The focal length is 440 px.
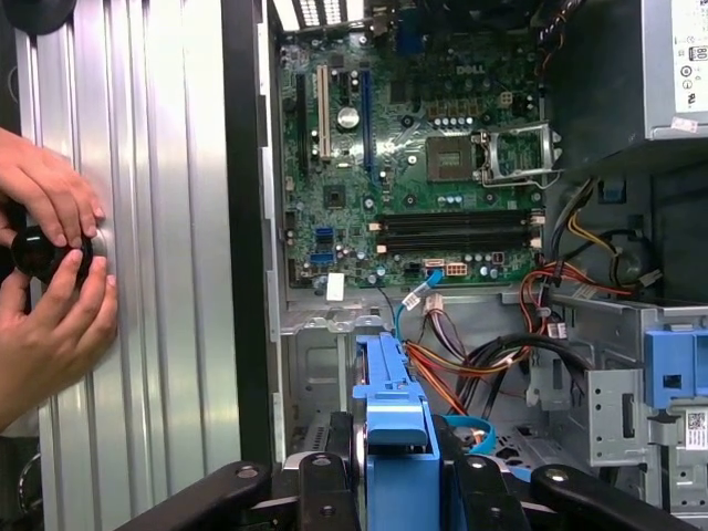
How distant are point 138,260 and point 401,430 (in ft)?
1.336

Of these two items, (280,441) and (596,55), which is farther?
(596,55)

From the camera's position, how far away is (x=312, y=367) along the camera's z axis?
1.430ft

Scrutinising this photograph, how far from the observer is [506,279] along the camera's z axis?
414mm

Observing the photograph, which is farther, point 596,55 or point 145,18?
point 145,18

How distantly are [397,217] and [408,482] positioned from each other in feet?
1.033

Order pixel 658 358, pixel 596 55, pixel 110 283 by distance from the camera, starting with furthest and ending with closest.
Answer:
pixel 110 283, pixel 596 55, pixel 658 358

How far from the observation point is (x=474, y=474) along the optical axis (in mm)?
101

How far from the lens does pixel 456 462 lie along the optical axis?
0.108 meters

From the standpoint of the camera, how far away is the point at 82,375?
440mm

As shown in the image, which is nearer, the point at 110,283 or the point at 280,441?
the point at 280,441

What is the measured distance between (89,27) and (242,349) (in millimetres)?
402

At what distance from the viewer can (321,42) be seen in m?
0.415

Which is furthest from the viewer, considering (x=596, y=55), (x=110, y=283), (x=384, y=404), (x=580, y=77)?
(x=110, y=283)

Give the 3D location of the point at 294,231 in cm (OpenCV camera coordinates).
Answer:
(-5.6, -3.8, 41.6)

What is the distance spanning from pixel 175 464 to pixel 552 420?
379 millimetres

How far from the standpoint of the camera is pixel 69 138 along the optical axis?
446 millimetres

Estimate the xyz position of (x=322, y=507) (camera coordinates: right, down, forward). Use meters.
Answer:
(-0.006, 0.047, 0.087)

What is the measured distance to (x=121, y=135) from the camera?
0.444 m

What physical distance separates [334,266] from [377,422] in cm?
30.1

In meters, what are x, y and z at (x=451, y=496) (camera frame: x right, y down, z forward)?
(0.024, 0.056, 0.109)

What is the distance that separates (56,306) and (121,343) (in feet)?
0.251

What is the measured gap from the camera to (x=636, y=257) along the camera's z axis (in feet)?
1.356
